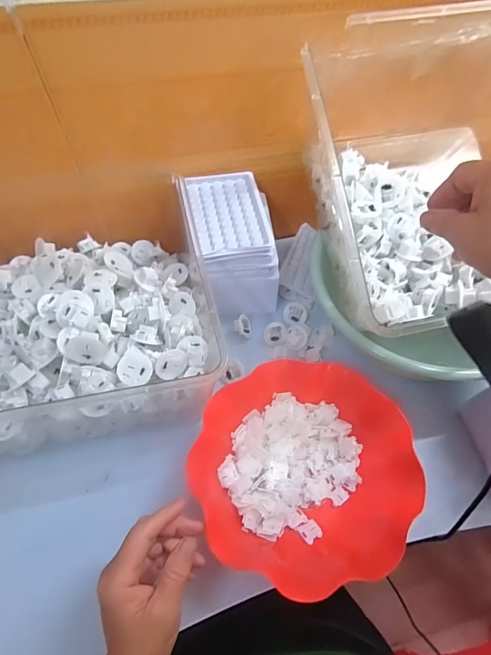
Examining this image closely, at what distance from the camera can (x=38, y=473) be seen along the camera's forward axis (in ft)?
1.314

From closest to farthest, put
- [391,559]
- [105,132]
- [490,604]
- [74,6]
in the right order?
[391,559] → [74,6] → [105,132] → [490,604]

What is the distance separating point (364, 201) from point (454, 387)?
0.817ft

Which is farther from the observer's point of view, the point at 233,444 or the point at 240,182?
the point at 240,182

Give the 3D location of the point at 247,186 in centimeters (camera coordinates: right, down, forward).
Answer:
(0.4, -17.9, 51.7)

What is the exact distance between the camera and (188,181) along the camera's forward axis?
0.514 m

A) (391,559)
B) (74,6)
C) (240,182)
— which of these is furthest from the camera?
(240,182)

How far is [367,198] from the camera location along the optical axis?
448 millimetres

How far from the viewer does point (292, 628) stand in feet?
1.482

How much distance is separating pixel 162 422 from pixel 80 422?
94 mm

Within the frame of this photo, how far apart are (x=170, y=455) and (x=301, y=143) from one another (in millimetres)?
415

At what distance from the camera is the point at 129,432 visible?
433mm

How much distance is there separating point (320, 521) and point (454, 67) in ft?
1.780

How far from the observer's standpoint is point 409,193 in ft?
1.464

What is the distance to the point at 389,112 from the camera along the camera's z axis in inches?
20.54

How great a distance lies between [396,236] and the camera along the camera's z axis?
439mm

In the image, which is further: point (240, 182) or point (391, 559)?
point (240, 182)

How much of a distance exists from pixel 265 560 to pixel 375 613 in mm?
880

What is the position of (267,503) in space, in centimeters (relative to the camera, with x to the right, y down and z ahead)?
(2.3, 18.0, 37.8)

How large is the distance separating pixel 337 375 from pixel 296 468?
112mm

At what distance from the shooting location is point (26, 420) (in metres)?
0.378

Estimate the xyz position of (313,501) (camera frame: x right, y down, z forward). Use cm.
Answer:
(7.4, 18.7, 39.6)

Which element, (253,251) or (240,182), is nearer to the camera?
(253,251)
